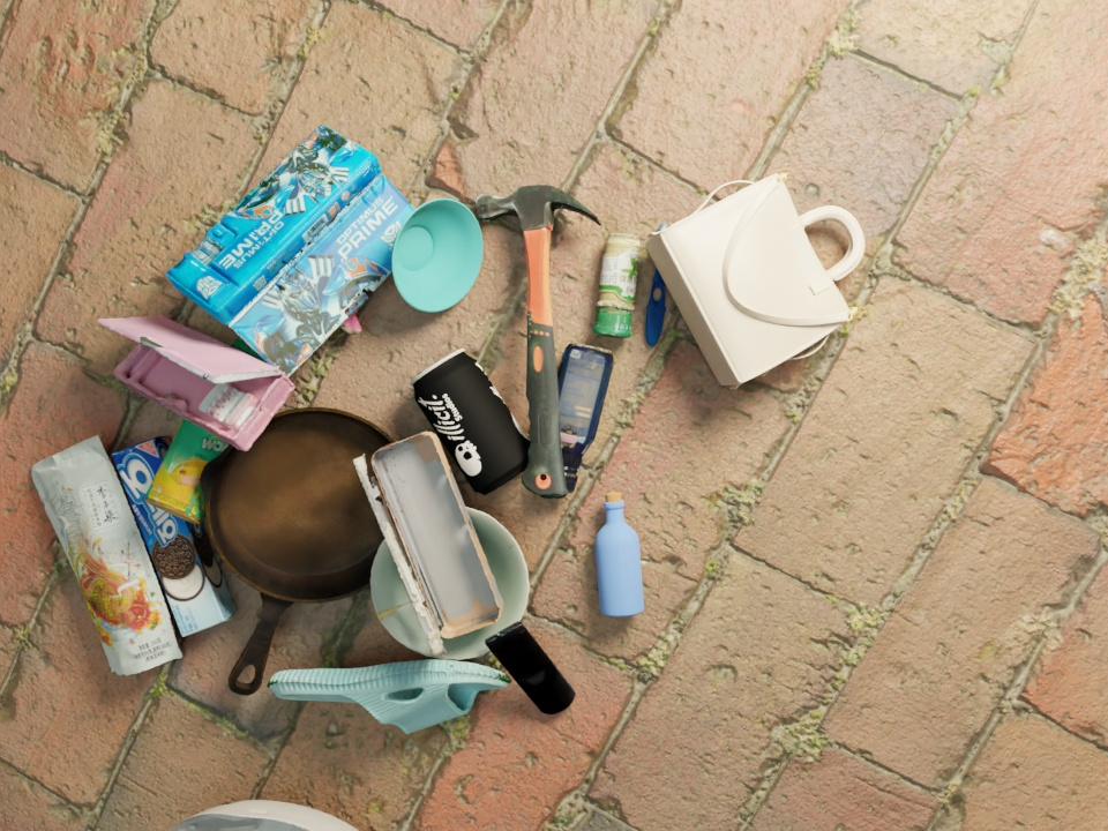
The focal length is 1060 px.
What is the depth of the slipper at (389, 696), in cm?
116.7
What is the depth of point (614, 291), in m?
1.112
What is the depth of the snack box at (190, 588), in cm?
121.6
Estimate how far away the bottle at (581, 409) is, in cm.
114.1
